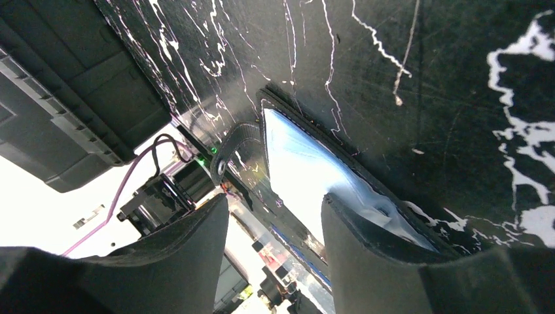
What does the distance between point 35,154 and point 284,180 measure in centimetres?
38.9

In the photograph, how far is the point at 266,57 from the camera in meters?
0.116

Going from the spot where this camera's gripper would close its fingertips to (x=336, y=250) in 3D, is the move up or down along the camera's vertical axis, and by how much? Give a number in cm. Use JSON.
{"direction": "down", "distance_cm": 1.7}

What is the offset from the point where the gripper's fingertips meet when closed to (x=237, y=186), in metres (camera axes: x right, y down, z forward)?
(-0.058, 0.021, 0.275)

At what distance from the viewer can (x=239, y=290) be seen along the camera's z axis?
198.6 cm

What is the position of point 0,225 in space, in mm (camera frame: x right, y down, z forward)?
(-1330, 314, 1351)

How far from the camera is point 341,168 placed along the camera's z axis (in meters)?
0.118

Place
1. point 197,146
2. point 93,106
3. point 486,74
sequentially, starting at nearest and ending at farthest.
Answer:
point 486,74 < point 93,106 < point 197,146

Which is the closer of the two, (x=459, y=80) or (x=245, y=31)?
(x=459, y=80)

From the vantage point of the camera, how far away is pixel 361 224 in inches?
3.84

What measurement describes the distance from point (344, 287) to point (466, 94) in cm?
7.4

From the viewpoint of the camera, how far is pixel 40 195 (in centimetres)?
141.2

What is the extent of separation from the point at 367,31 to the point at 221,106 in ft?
0.516

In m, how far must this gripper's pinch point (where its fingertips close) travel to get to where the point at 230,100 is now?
0.076

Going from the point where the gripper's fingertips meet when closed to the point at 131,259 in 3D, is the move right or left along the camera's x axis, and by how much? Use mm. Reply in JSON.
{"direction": "left", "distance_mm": 30}

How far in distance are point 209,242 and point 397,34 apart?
3.59 inches

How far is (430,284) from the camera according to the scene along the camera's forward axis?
4.7 centimetres

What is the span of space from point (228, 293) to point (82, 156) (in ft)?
6.015

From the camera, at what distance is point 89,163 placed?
0.436m

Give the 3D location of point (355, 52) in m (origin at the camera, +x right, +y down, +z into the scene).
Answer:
(0.021, -0.030, 0.077)

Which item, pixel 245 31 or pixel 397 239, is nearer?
pixel 397 239

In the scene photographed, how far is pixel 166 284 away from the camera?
6.8 centimetres

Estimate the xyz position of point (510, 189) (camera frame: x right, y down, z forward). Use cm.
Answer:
(5.6, 0.7, 6.8)

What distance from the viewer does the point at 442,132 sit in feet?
0.239

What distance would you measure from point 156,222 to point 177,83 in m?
0.226

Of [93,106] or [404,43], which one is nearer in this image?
[404,43]

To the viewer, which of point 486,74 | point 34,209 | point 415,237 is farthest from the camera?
point 34,209
